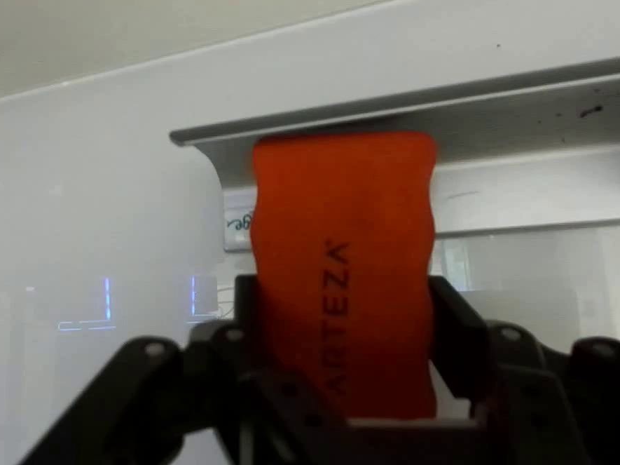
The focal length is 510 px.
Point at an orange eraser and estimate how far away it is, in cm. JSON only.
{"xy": [343, 231], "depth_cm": 15.0}
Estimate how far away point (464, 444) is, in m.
0.091
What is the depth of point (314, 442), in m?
0.081
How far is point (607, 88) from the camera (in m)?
0.136
